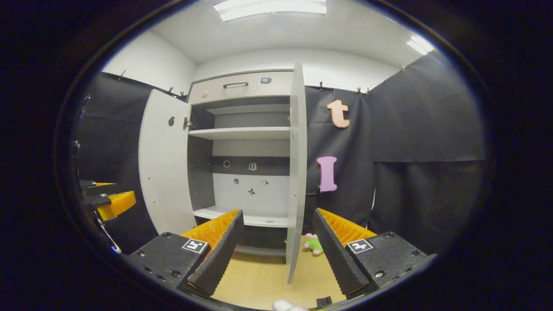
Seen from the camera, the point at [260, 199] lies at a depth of 0.82 metres.
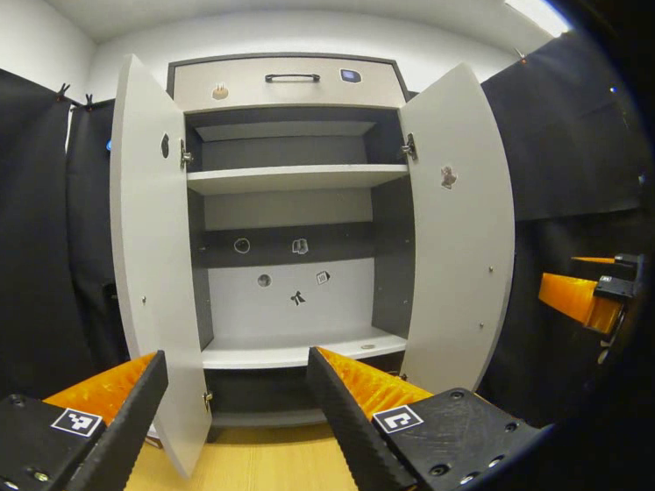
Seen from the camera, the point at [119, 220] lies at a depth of 0.21 metres.
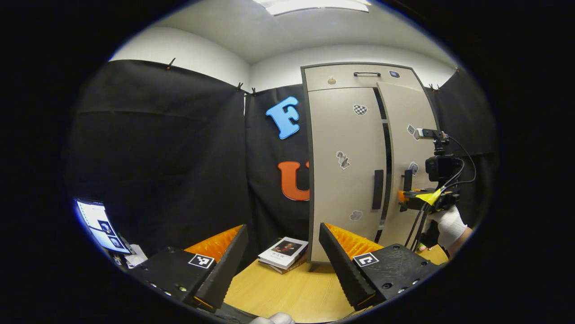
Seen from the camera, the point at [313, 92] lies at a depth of 0.47 metres.
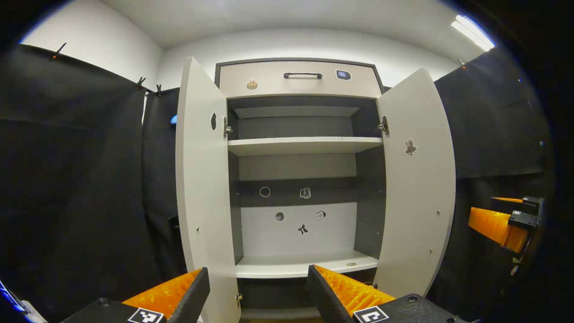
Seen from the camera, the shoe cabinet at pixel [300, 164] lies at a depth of 0.74 metres.
